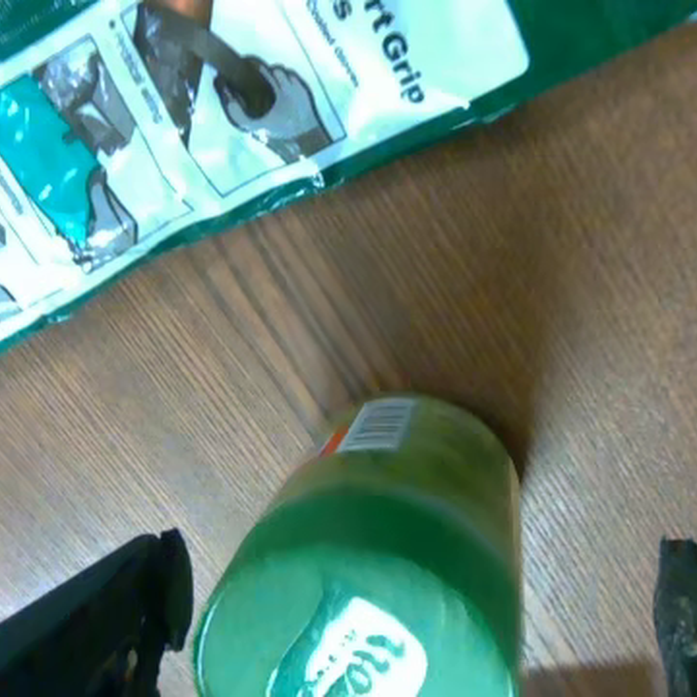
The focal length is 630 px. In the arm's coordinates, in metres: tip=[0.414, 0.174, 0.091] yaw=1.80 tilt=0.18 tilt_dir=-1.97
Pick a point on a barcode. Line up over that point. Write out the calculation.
Barcode: at (378, 428)
Going straight down, the gripper lands at: (454, 362)
Offset right in the picture: about -0.018 m
Offset up in the picture: about -0.009 m
Picture right, in the arm's axes = (cos(yaw), sin(yaw)) = (cos(1.80), sin(1.80)) = (-0.227, 0.974)
Picture up, in the arm's axes = (-sin(yaw), cos(yaw)) = (-0.974, -0.227)
Move = offset right * picture right + offset up * picture up = -0.018 * (-0.227, 0.974) + (-0.009) * (-0.974, -0.227) = (0.013, -0.015) m
Target = tip + move = (0.414, 0.174) + (0.013, -0.015) = (0.427, 0.159) m
Distance to move = sqrt(0.013^2 + (-0.015)^2) = 0.01985 m
Lined up before the move (within 0.02 m)? 0.01985 < 0.02, so yes
